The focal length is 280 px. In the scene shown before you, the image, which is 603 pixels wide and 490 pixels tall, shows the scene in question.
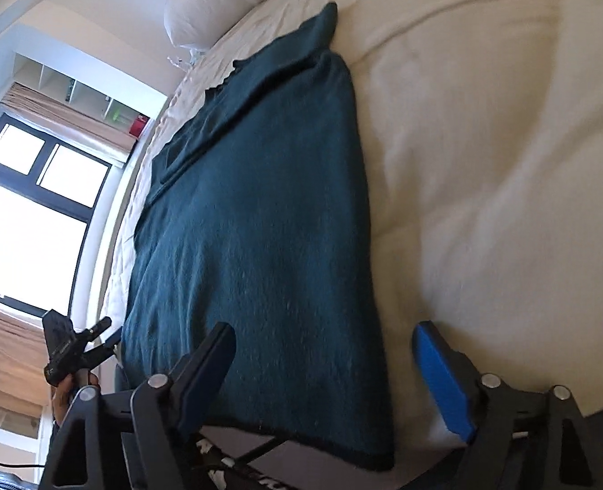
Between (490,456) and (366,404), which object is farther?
(366,404)

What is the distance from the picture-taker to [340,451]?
107 millimetres

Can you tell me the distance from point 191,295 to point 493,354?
0.228m

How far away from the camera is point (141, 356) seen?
30.5cm

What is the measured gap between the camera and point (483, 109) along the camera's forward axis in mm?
109

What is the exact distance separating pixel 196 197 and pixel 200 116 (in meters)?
0.224

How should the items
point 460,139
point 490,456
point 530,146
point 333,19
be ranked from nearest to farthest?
point 490,456
point 530,146
point 460,139
point 333,19

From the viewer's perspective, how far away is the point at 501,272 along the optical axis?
8.6cm

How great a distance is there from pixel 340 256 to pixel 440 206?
2.20 inches

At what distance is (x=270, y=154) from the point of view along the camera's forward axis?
8.97 inches

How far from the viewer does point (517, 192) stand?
88mm

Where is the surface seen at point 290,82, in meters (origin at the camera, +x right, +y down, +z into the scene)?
(-0.013, -0.166, 0.250)

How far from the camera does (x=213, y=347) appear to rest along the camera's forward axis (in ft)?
0.305

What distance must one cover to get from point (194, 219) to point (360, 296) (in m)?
0.222

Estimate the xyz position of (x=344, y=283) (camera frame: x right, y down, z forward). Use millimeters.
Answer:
(21, 19, 134)

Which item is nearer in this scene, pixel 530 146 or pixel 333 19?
pixel 530 146

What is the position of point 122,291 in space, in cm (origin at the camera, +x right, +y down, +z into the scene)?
(-37.4, 9.4, 48.4)

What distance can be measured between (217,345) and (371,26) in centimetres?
30.5

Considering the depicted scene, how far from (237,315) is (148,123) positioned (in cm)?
262.1

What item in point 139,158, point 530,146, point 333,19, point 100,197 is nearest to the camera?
point 530,146

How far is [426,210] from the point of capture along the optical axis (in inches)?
4.79

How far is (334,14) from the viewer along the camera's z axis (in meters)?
0.269

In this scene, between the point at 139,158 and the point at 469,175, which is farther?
the point at 139,158
